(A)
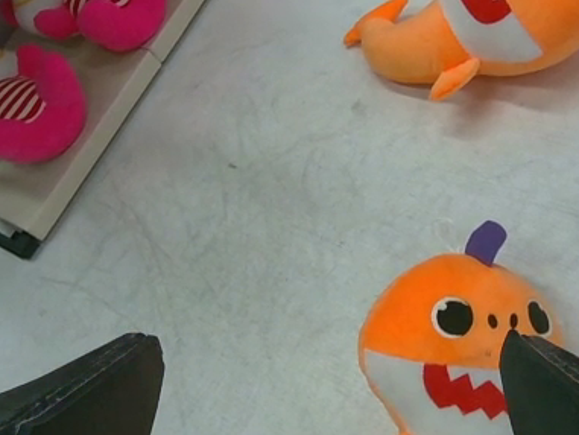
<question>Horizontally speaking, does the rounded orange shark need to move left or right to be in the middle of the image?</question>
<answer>left</answer>
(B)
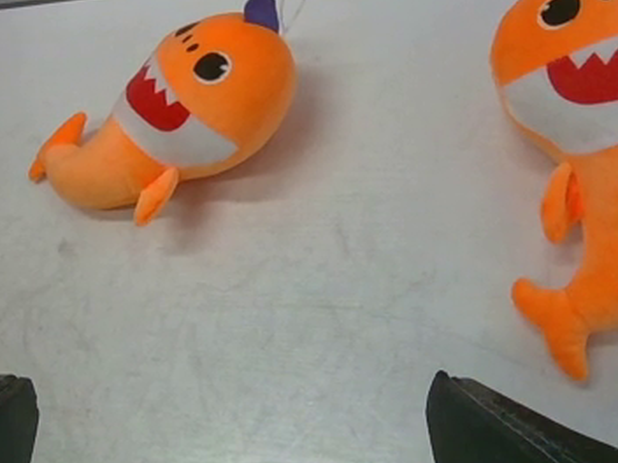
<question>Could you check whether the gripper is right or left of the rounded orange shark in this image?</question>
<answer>right</answer>
